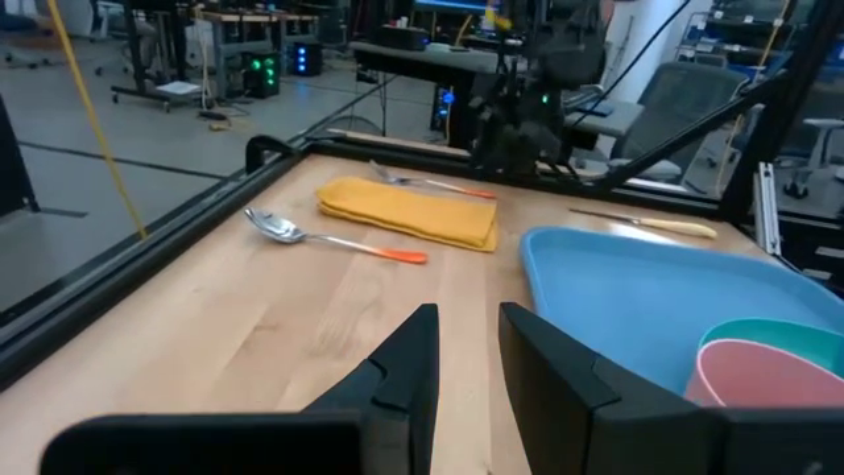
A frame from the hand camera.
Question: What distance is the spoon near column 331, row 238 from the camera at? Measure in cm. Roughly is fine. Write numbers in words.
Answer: Forty-eight centimetres.

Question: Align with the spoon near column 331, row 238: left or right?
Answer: Left.

